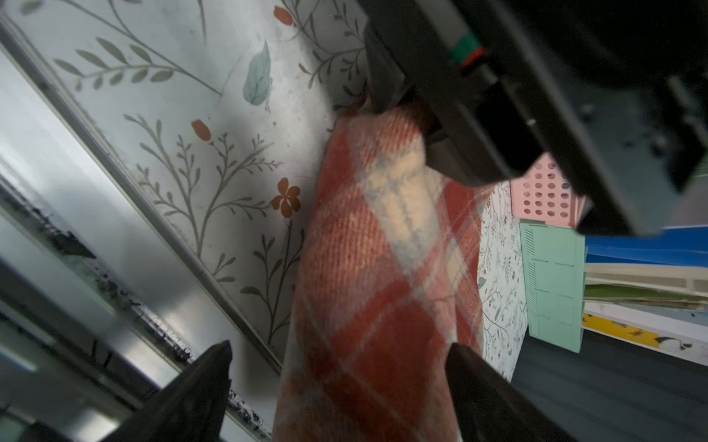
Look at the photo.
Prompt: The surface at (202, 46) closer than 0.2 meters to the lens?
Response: yes

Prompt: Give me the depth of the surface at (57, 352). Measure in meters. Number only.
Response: 0.088

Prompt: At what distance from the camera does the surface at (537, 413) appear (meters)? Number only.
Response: 0.061

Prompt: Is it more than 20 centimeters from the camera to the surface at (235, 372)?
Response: no

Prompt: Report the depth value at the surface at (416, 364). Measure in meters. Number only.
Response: 0.096

